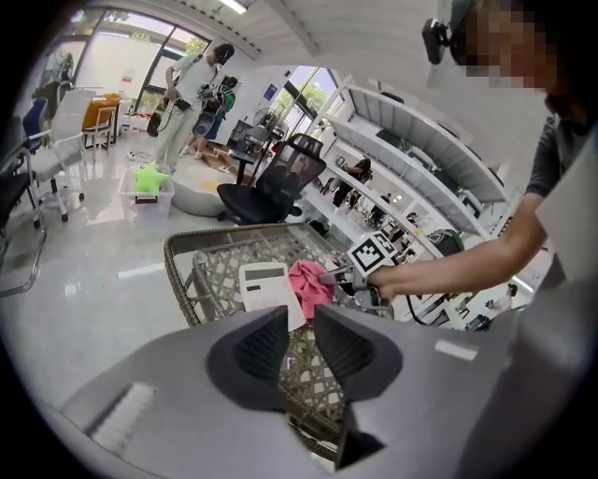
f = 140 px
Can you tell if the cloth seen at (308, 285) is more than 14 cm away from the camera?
yes
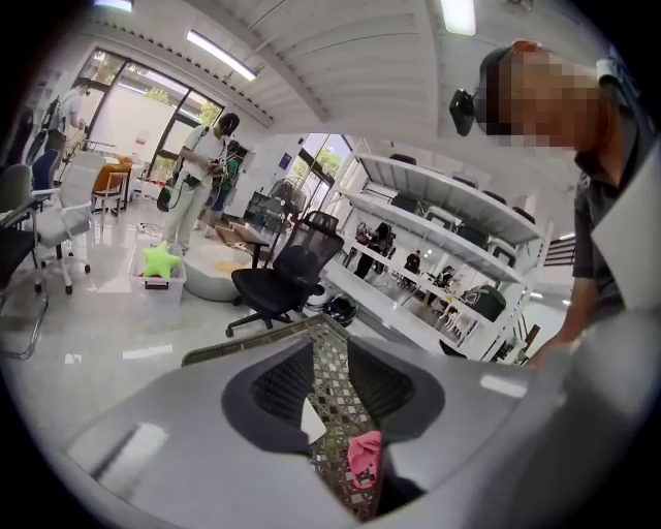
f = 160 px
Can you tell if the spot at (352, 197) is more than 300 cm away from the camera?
no
